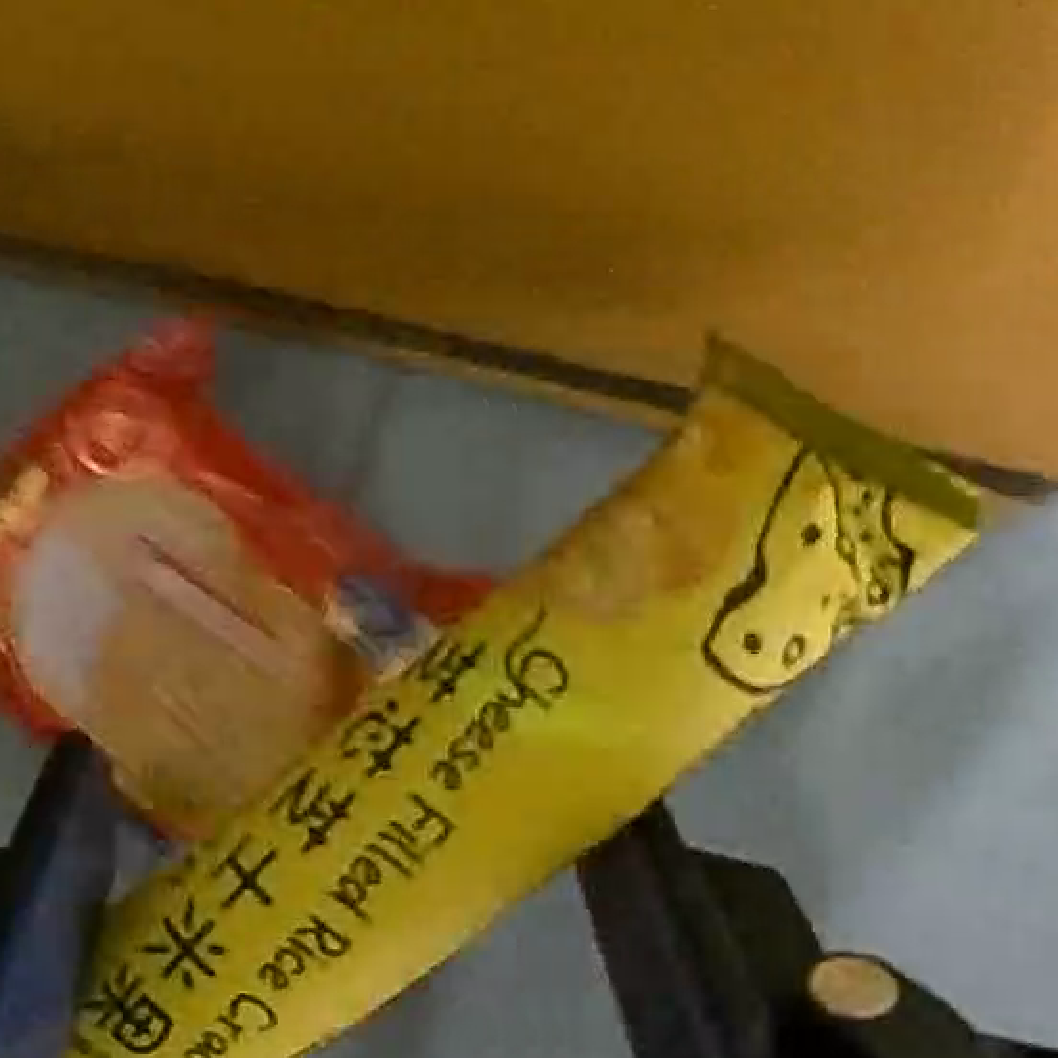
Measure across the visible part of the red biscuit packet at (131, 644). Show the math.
Physical size ≈ 4.4 cm
Edge pixels: (46, 737), (288, 475)
Apparent size = √((288 − 46)² + (737 − 475)²) = 357 px
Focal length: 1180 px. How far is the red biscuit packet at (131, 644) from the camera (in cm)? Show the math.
Distance = focal length × physical size / apparent size = 1180 × 4.4 / 357 = 14.5 cm
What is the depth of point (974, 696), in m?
0.143
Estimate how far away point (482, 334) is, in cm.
14.9
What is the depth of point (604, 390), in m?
0.154
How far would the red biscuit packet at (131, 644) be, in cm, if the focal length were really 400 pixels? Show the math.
Distance = focal length × physical size / apparent size = 400 × 4.4 / 357 = 4.9 cm
